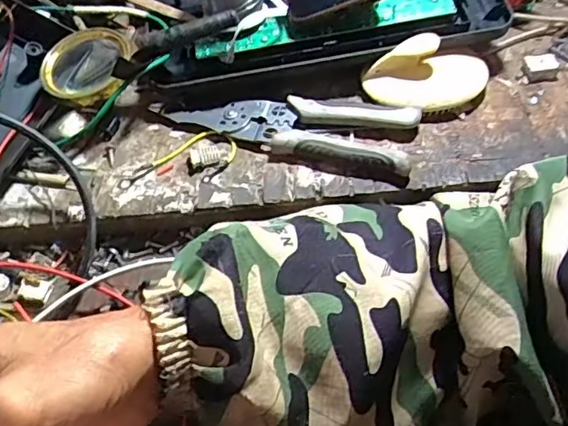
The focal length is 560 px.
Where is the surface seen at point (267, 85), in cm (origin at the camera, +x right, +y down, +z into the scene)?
(-1.3, -10.0, 44.4)

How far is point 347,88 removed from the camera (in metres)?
0.453

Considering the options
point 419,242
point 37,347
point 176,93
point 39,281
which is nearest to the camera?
point 37,347

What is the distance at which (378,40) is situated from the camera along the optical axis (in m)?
0.443

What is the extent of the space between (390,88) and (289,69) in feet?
0.262

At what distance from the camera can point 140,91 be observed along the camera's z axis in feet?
1.548

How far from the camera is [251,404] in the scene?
0.274 metres

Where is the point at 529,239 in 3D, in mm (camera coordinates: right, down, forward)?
(148, 16, 339)

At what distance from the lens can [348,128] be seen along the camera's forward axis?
43.0 centimetres

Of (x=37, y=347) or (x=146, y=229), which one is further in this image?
(x=146, y=229)

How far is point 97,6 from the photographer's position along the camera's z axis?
469mm

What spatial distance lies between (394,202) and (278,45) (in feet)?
0.569

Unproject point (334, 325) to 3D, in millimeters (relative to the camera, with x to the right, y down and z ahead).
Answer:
(27, 60, 299)

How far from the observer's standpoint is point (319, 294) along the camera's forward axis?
301mm

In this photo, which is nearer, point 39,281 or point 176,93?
point 39,281

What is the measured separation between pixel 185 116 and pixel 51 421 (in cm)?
26.7

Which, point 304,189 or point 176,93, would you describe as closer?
point 304,189

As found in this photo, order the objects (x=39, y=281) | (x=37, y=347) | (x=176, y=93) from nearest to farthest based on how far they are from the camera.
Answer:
(x=37, y=347)
(x=39, y=281)
(x=176, y=93)

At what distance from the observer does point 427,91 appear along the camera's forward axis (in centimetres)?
43.0

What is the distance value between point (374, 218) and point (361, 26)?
18.4 cm

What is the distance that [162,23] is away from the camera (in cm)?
46.4

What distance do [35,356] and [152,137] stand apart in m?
0.230

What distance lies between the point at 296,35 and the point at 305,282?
9.30 inches
